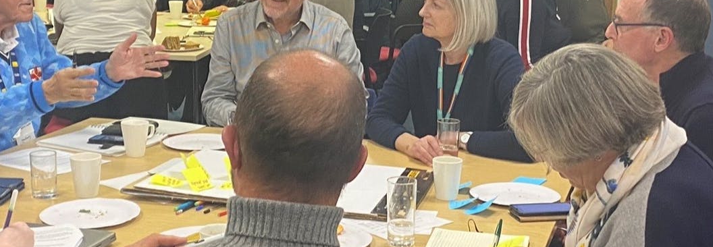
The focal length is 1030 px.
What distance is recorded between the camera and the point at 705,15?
9.35 feet

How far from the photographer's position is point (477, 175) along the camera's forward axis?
2988mm

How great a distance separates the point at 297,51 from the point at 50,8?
562cm

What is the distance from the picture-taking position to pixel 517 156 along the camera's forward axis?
3.17 m

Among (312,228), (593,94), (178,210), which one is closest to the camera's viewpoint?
(312,228)

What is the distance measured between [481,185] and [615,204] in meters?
0.97

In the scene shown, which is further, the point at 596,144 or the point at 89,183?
the point at 89,183

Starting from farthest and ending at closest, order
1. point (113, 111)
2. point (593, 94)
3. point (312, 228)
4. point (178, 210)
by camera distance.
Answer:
point (113, 111)
point (178, 210)
point (593, 94)
point (312, 228)

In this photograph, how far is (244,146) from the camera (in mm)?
1309

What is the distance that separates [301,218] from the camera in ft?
3.99

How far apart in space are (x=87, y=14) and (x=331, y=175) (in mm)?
4475

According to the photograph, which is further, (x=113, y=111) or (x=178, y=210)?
(x=113, y=111)

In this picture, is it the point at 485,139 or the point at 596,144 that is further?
the point at 485,139

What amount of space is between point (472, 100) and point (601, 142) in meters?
1.72

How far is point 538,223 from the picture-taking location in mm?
2575

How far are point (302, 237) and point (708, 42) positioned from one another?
3813 millimetres

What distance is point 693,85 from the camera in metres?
2.77

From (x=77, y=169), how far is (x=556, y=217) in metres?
1.22

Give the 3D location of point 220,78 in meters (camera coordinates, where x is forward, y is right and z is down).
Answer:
(3.92, -0.52, -0.17)

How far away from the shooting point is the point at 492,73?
3533 mm

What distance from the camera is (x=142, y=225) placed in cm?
243

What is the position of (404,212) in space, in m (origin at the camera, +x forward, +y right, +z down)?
(2.34, 0.11, 0.20)

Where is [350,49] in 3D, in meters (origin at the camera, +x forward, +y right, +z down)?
(4.00, -0.03, -0.29)
